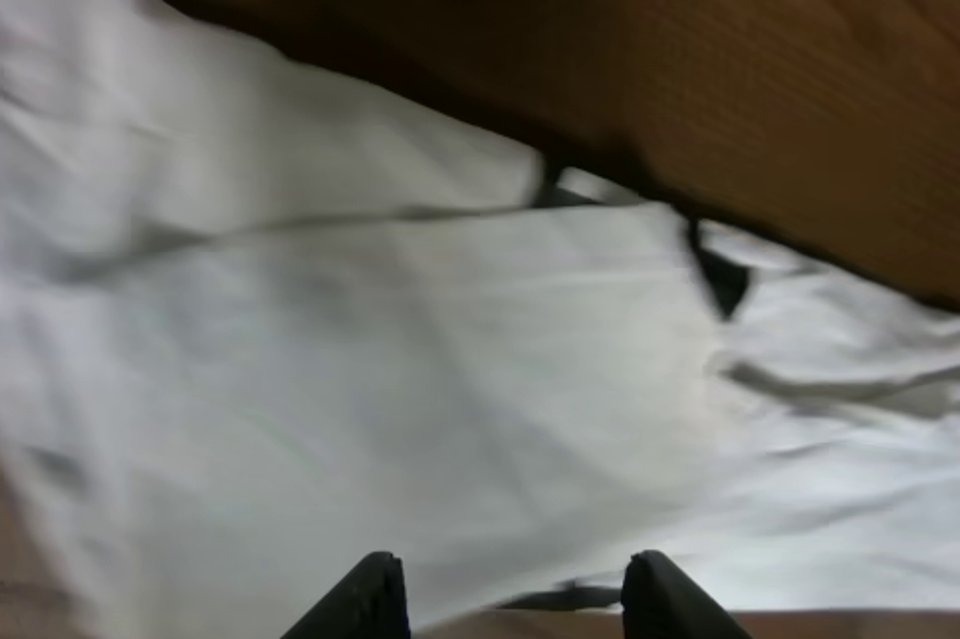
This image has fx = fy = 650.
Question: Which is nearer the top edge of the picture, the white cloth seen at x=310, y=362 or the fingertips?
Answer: The white cloth seen at x=310, y=362.

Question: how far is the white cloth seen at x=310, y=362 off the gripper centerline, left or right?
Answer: Left: 6.4 centimeters.

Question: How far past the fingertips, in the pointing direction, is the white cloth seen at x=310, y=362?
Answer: 10.8 centimeters.

